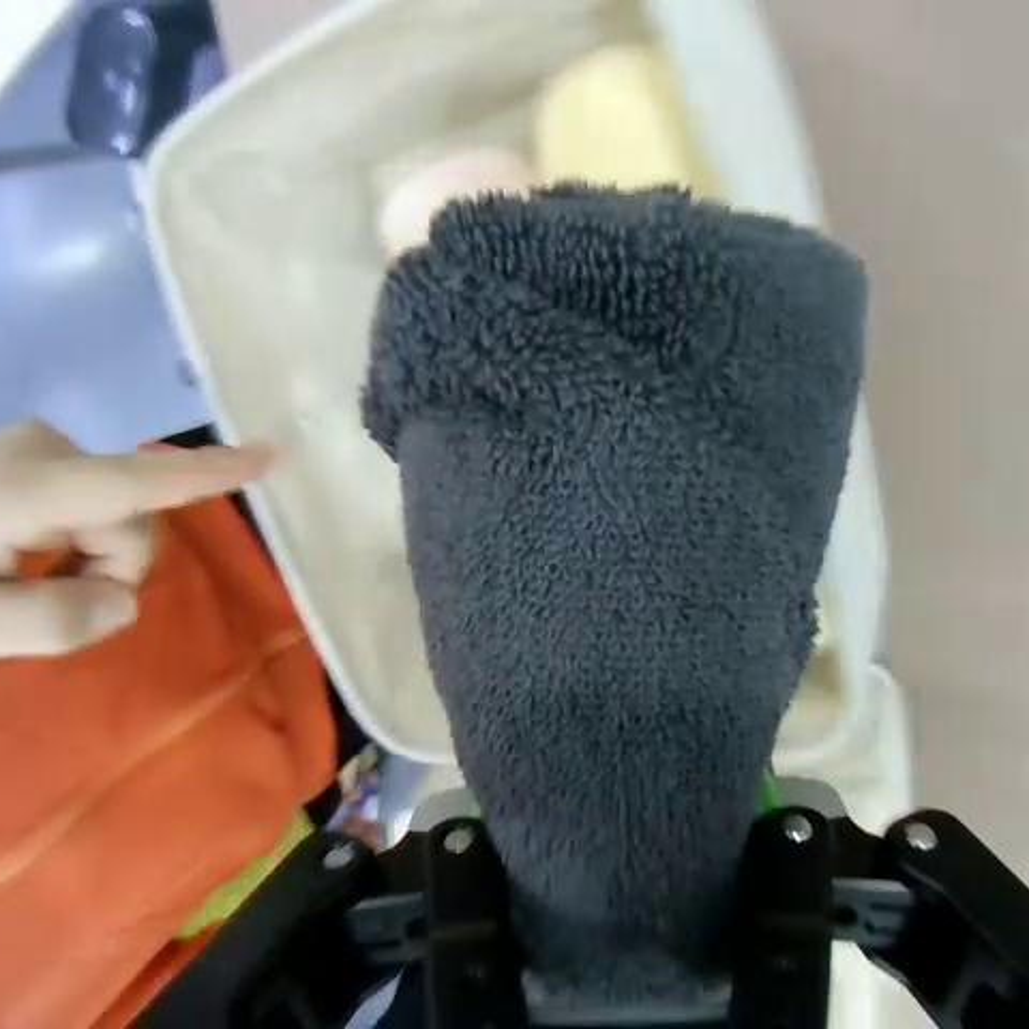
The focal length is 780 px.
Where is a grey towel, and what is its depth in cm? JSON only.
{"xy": [620, 560], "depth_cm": 8.7}
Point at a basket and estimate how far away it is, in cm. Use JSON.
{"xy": [337, 577], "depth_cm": 33.4}
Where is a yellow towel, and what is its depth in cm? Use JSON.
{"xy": [605, 118], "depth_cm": 23.7}
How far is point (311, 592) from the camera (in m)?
0.314
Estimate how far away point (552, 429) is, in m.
0.085
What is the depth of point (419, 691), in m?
0.356
